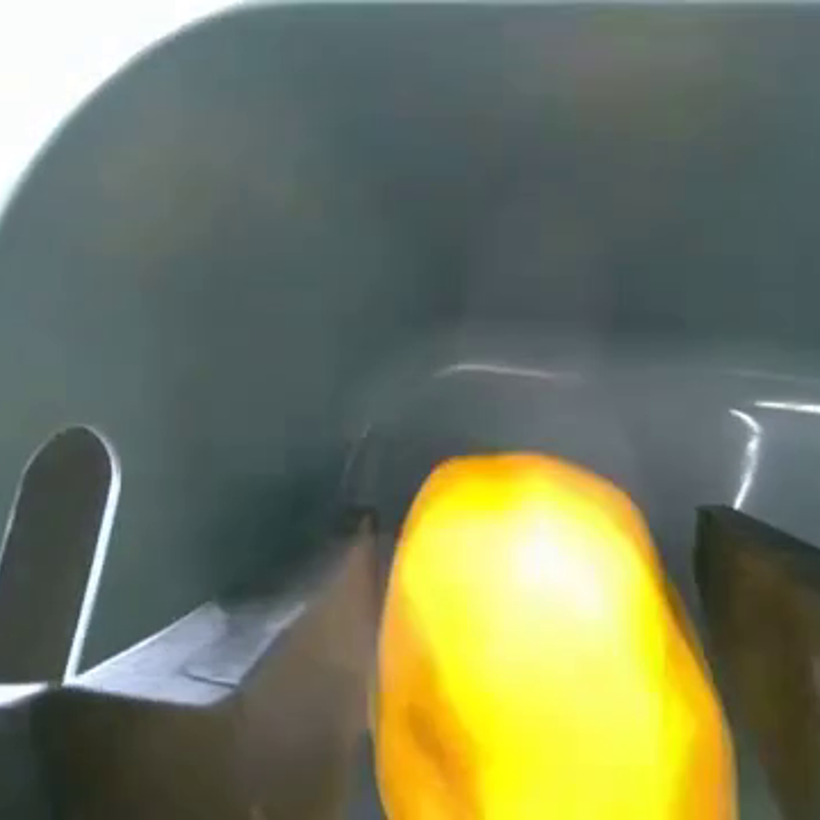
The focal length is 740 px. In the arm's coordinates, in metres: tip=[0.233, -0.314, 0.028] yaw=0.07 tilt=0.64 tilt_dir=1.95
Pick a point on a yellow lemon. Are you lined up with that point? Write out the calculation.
Yellow lemon: pixel (534, 650)
Spot straight below the gripper: (551, 537)
Offset right in the image ≈ -0.001 m
Offset up in the image ≈ -0.015 m
Image right, in the arm's axes = (cos(yaw), sin(yaw)) = (cos(0.07), sin(0.07)) = (0.998, 0.070)
Image up, in the arm's axes = (-sin(yaw), cos(yaw)) = (-0.070, 0.998)
Move = offset right * image right + offset up * image up = -0.001 * (0.998, 0.070) + (-0.015) * (-0.070, 0.998) = (0.000, -0.015) m
Goal = tip + move = (0.233, -0.314) + (0.000, -0.015) = (0.233, -0.329) m
Length of the move = sqrt(0.000^2 + (-0.015)^2) = 0.015 m
Lined up (within 0.02 m)? 0.015 < 0.02, so yes
